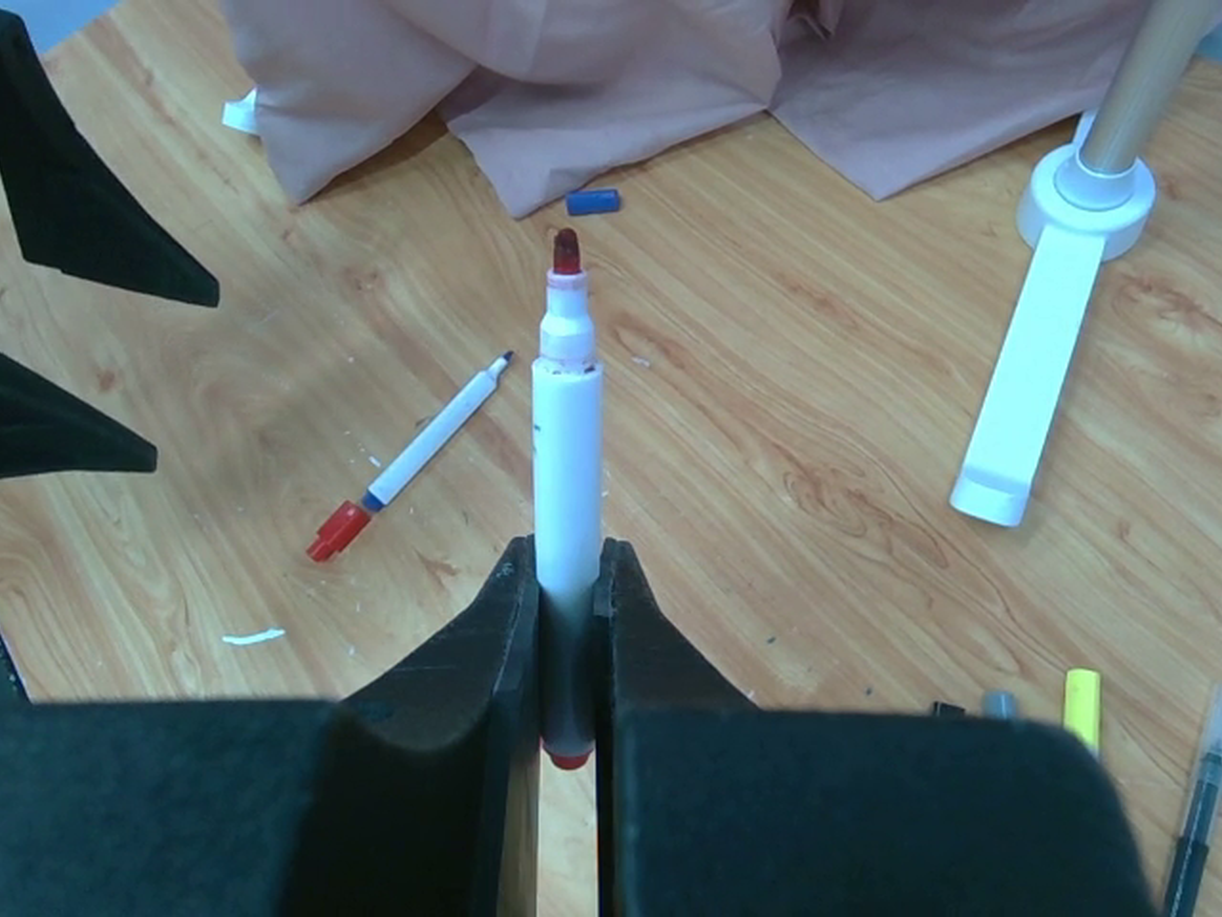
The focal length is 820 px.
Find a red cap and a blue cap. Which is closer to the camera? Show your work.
Red cap: at (335, 533), depth ≈ 41.7 cm
Blue cap: at (587, 201), depth ≈ 47.9 cm
Depths: 41.7 < 47.9
Closer to the camera: red cap
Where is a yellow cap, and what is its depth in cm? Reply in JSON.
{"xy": [1081, 686], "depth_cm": 32.7}
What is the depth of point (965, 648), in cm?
34.8
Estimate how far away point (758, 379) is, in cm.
42.0
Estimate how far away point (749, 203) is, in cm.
46.7
